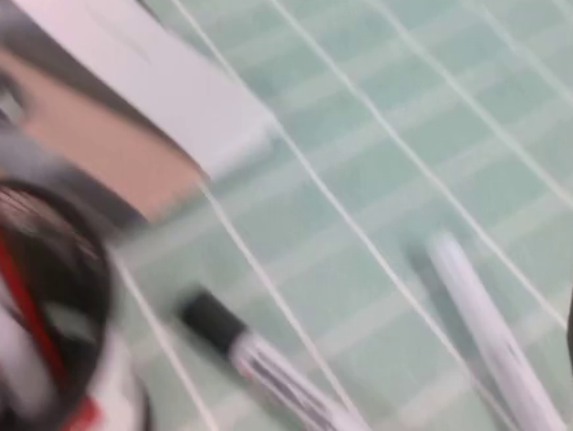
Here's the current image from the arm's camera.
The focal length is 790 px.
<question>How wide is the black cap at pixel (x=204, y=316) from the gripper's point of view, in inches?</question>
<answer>About 0.6 in.</answer>
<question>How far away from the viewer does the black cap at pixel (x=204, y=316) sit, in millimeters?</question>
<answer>About 318 mm.</answer>
